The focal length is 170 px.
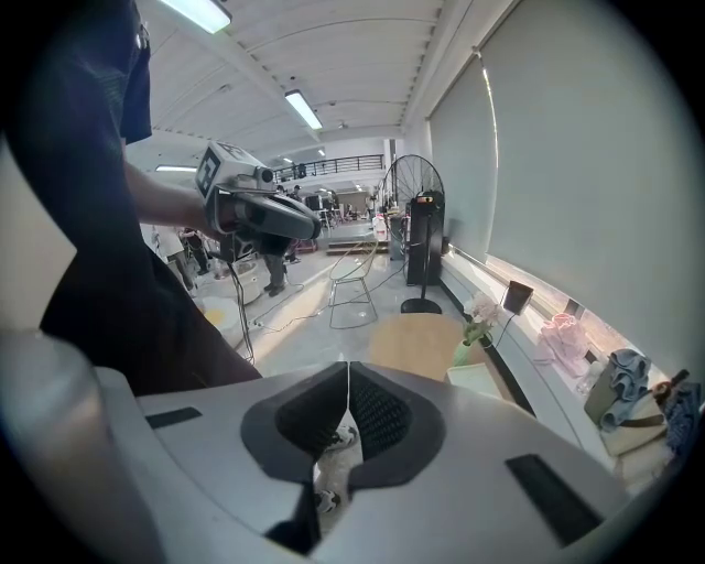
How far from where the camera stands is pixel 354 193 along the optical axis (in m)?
4.33

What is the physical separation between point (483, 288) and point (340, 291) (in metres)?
1.62

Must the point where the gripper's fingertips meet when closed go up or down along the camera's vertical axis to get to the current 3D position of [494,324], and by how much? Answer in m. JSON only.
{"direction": "down", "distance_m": 0.084}

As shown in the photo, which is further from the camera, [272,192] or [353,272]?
[353,272]

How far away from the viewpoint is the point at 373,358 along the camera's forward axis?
645 mm

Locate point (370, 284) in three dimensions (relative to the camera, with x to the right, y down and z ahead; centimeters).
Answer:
(27.3, 5.6, 233.6)

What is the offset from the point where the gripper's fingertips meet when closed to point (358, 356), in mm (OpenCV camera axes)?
(62, 526, 1104)

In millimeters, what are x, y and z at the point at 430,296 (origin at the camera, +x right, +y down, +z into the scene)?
(963, 196, 1920)

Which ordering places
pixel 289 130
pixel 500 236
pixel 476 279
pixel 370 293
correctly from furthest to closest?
pixel 289 130
pixel 370 293
pixel 476 279
pixel 500 236

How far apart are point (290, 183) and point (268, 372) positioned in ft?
15.07

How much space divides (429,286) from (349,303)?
1.12 meters

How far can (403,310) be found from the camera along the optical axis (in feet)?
5.48

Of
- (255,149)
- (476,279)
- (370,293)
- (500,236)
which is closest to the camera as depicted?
(500,236)

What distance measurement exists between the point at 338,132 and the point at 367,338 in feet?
13.79

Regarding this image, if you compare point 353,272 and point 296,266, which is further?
point 296,266

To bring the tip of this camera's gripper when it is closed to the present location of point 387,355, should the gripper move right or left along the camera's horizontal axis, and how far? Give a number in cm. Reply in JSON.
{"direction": "right", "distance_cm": 15.7}

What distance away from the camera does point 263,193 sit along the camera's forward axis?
198 millimetres

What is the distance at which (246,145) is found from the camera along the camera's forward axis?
286.4 cm

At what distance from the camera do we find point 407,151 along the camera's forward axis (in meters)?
2.97

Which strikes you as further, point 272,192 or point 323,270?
point 323,270

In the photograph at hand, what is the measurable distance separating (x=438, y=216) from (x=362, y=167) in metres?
3.33

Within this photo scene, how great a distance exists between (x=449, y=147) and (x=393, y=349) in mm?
2579

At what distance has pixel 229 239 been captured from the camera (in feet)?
0.67

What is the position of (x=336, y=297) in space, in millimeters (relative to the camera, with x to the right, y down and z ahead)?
(-185, 214, 2055)

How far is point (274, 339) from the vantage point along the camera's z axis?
4.653 ft

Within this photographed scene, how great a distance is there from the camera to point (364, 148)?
3787mm

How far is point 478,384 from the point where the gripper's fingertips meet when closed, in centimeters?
56.4
